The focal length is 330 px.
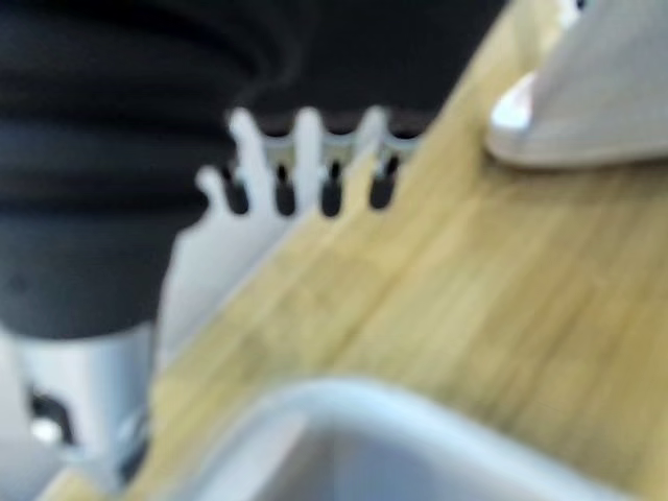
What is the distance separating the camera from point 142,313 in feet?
0.231

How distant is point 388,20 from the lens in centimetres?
6.0

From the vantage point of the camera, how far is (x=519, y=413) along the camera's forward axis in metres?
0.161

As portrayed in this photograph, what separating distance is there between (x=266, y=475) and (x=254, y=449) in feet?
0.043

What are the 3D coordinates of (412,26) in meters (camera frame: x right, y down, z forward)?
(0.018, -0.046, 0.063)

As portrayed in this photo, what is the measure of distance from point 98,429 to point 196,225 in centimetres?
5.5

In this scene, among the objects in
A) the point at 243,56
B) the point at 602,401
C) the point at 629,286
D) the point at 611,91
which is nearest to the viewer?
the point at 243,56

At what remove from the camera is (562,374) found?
6.44 inches

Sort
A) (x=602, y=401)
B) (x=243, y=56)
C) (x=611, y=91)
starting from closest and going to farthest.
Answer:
(x=243, y=56), (x=602, y=401), (x=611, y=91)

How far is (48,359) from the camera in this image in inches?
2.57

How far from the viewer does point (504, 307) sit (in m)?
0.189

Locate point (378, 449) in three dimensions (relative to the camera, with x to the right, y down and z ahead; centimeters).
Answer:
(2.8, 8.7, 15.7)

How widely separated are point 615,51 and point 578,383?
188 mm

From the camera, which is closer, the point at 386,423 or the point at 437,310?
the point at 386,423

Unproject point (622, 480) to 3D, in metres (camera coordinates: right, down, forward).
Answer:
(0.127, 0.089, 0.135)

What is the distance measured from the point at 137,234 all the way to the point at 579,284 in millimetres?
215

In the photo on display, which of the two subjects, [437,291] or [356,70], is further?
[437,291]

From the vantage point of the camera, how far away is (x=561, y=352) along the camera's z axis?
0.169 m

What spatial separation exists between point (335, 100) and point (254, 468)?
165 mm

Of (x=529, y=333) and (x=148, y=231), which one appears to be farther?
(x=529, y=333)

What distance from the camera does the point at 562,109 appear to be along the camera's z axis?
0.214 meters

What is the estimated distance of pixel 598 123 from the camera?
0.662 feet
